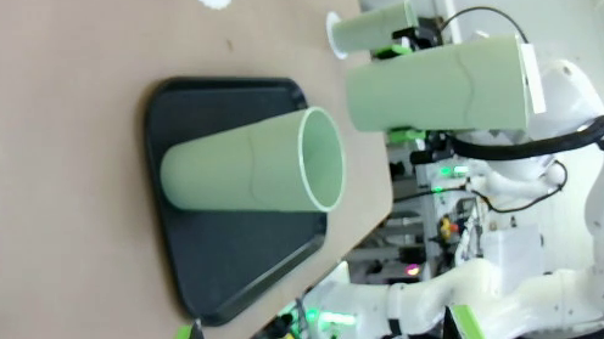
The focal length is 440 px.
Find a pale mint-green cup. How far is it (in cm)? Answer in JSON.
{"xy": [283, 163], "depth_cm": 33.2}
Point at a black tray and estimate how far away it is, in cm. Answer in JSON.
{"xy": [228, 256], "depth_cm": 49.0}
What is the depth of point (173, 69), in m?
0.446
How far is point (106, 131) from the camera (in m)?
0.362
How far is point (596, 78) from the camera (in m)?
3.838
